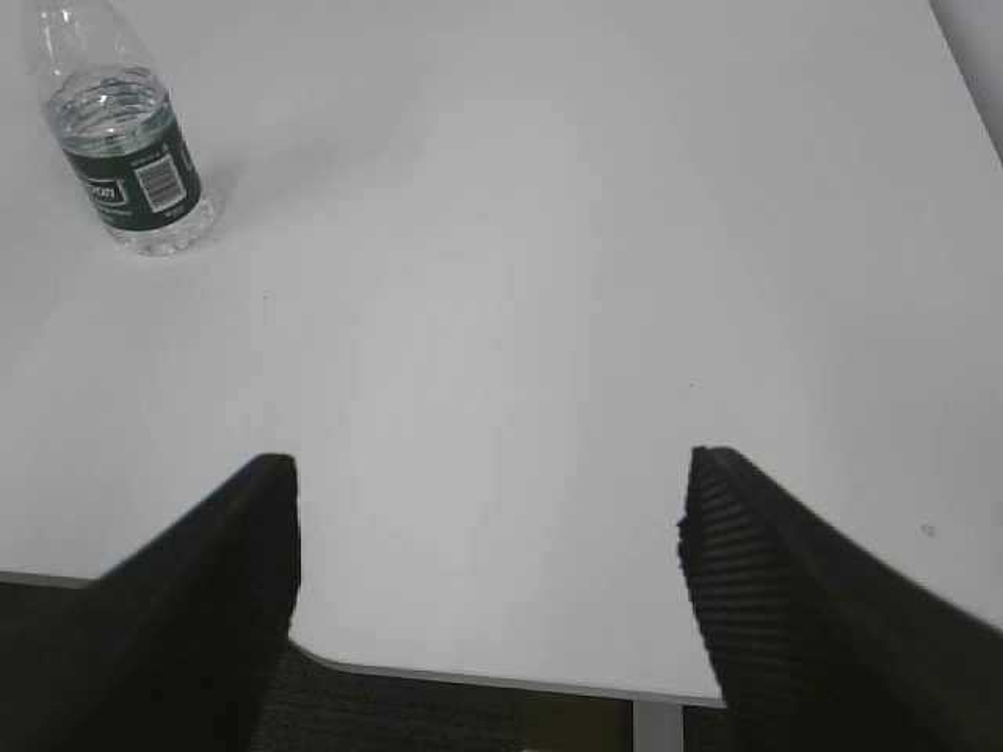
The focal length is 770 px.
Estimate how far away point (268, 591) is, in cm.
10.5
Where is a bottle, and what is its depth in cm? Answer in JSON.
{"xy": [124, 149], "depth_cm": 37.7}
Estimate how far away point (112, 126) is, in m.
0.369
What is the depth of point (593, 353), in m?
0.417
